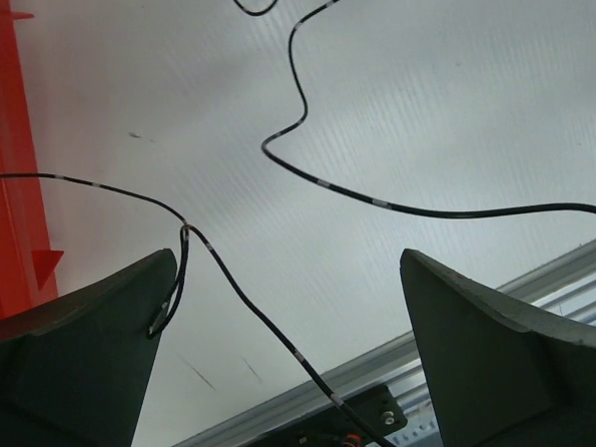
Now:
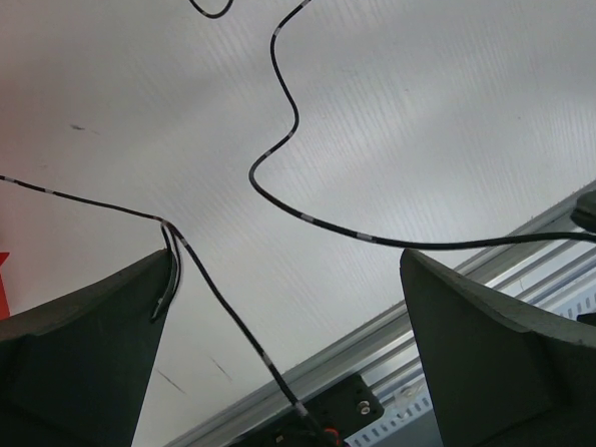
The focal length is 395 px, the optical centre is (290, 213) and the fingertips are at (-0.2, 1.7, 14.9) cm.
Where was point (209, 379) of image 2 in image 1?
[239, 377]
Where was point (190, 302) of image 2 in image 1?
[218, 300]
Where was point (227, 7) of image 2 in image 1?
[272, 5]
